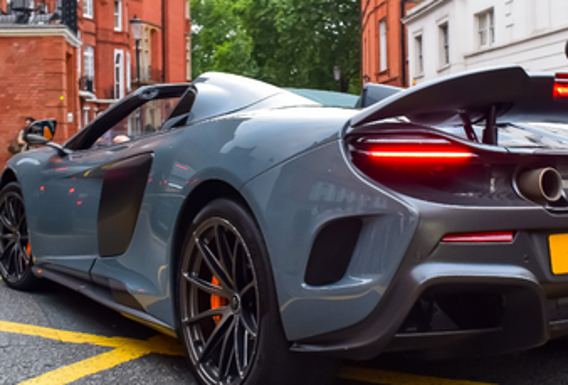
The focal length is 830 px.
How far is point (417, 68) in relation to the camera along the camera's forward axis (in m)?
31.1

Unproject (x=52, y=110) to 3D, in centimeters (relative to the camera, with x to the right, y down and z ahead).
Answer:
(-586, -210, 2161)

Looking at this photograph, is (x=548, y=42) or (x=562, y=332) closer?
(x=562, y=332)

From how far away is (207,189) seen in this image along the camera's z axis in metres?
3.27

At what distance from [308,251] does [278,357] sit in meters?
0.41

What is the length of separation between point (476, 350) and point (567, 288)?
354 mm

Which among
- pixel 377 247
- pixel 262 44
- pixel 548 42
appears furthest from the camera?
pixel 262 44

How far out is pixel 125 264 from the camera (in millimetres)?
3902

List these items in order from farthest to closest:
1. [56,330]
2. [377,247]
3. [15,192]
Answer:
[15,192] > [56,330] > [377,247]

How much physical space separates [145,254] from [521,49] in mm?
20144

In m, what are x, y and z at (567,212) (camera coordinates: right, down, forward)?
(0.90, 0.06, 2.60)

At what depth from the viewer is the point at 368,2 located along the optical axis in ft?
126

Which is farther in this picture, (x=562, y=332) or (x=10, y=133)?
(x=10, y=133)

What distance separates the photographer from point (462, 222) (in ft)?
8.04

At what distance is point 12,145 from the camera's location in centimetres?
1974

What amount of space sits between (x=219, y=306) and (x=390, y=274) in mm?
915

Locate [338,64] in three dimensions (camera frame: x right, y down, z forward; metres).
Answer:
(2.82, -6.59, 42.85)

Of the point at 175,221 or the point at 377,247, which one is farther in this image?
the point at 175,221

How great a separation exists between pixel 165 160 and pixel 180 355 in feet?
3.15

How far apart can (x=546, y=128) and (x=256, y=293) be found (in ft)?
4.47

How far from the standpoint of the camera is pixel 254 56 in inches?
1876

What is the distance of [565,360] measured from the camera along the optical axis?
3.64 m

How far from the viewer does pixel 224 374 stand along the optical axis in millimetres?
3056
